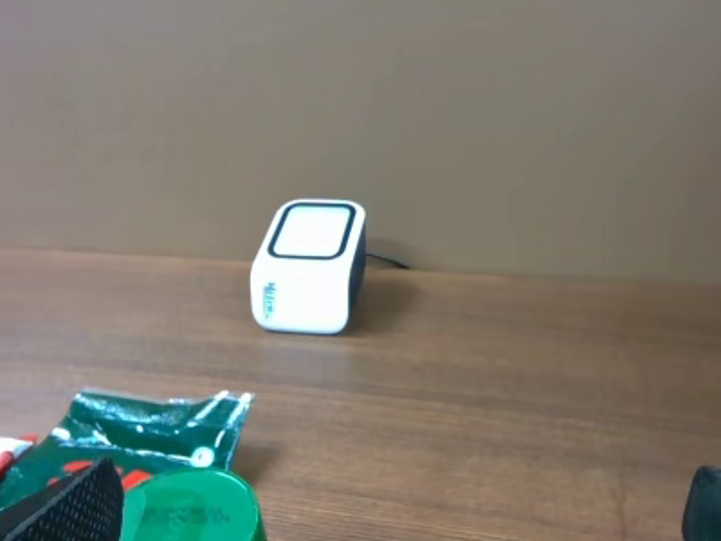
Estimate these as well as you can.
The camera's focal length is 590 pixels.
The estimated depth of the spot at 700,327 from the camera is 50.6 cm.
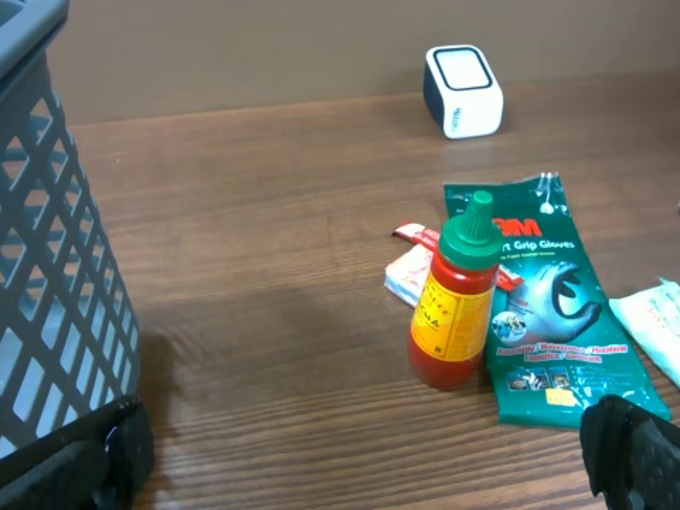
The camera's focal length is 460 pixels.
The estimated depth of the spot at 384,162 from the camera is 61.3 cm.
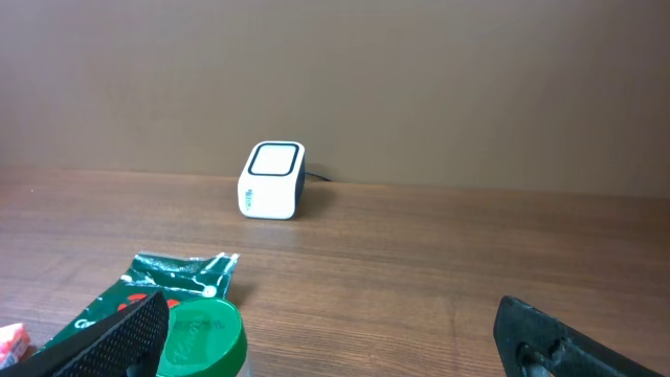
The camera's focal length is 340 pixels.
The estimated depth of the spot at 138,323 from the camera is 8.0 cm.
